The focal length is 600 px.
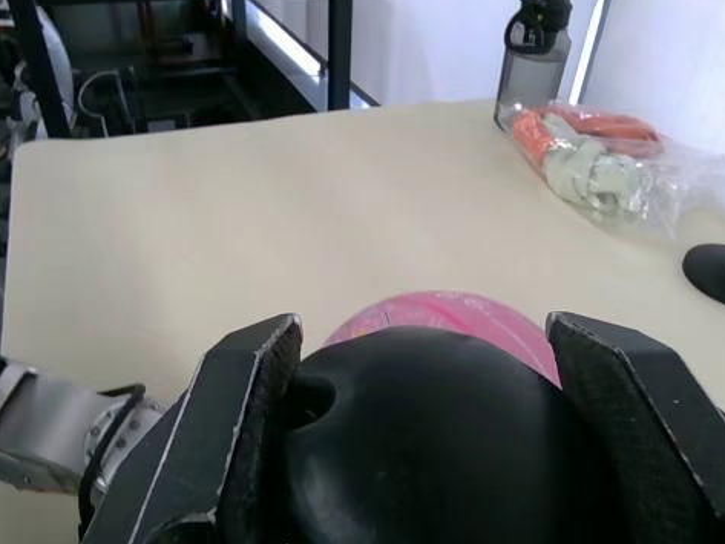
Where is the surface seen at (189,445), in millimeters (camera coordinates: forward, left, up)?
(63, 18, -18)

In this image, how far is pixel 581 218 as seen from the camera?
68.2 centimetres

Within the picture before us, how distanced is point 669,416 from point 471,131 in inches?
32.47

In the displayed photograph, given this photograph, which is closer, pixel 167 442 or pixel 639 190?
pixel 167 442

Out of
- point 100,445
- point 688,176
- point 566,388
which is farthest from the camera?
point 688,176

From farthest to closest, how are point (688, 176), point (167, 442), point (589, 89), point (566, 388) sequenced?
point (589, 89), point (688, 176), point (566, 388), point (167, 442)

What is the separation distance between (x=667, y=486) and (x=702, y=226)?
28.26 inches

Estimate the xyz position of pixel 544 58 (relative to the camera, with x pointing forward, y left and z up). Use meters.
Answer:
(0.778, -0.236, 0.275)

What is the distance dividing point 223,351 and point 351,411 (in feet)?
0.059

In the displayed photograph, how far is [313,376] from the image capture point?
0.081m

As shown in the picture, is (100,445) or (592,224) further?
(592,224)

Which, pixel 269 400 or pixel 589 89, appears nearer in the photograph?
pixel 269 400

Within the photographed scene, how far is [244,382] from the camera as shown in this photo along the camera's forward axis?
2.78 inches

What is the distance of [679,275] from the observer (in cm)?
60.6

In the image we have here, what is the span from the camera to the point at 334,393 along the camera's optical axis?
76mm

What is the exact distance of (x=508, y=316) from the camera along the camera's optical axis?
303mm

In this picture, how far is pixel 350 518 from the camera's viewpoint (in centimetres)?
6.5

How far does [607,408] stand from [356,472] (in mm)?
33

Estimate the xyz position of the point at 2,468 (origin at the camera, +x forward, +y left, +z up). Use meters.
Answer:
(0.309, 0.190, -0.103)

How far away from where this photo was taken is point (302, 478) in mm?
69

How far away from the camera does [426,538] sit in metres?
0.062

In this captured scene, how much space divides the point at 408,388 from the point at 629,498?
2.9 cm

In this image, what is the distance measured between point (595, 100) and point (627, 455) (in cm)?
102.1
